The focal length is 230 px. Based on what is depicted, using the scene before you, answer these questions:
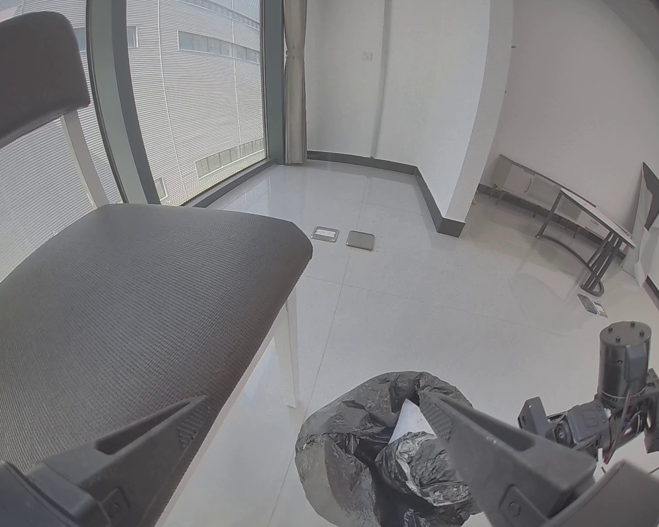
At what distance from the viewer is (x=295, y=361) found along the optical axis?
0.32 metres

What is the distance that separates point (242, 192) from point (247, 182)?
0.691ft

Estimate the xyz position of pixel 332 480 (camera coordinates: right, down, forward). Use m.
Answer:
(0.010, 0.242, 0.184)

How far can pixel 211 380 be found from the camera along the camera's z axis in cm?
8.8

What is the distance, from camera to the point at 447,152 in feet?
3.99

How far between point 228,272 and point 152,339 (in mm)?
63

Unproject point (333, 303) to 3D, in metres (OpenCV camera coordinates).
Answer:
(0.014, 0.129, 0.723)

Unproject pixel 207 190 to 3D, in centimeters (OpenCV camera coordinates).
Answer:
(-75.8, -48.2, 127.8)

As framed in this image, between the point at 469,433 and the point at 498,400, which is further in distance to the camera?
the point at 498,400

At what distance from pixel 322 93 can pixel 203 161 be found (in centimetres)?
137.3

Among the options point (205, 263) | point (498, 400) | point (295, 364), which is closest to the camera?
point (205, 263)

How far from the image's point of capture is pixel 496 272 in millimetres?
972

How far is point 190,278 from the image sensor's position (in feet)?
0.43

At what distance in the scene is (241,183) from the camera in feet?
5.11

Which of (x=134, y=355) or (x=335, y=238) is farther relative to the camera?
(x=335, y=238)

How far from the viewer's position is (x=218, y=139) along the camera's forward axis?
129.7 centimetres

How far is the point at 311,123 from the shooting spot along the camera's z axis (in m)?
2.05

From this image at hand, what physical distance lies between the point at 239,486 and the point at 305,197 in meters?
1.41

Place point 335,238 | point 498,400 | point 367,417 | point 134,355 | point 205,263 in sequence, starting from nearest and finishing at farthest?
point 134,355
point 205,263
point 367,417
point 498,400
point 335,238

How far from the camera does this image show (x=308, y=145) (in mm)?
2187

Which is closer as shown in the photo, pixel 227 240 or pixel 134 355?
pixel 134 355

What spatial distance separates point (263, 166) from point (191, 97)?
0.89 meters

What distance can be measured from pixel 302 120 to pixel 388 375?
2.10 metres
